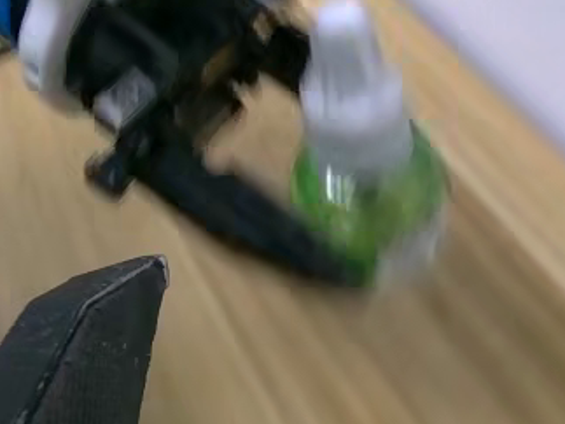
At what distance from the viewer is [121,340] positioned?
3.47 inches

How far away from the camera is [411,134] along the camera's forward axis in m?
0.190

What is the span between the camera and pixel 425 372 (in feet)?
0.942

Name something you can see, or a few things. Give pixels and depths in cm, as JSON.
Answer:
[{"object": "bottle", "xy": [364, 183], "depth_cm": 18.7}]

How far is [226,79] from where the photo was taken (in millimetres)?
208

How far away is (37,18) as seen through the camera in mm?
185

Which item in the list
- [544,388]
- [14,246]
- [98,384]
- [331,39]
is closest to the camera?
[98,384]

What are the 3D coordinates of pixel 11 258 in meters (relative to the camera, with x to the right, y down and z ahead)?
(-0.125, 0.021, 0.330)

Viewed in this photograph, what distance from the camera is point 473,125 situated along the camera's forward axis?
363 mm

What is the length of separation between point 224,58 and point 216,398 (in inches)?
6.18

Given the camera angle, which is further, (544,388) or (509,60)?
(509,60)

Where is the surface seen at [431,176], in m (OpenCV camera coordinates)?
(0.043, -0.010, 0.196)

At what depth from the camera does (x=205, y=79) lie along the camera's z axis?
0.193 meters

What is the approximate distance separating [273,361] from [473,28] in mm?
210

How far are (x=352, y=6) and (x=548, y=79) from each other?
201mm

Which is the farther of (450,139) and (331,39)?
(450,139)

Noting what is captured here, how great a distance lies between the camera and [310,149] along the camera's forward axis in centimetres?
19.1

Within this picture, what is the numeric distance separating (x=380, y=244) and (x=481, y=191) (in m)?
0.163
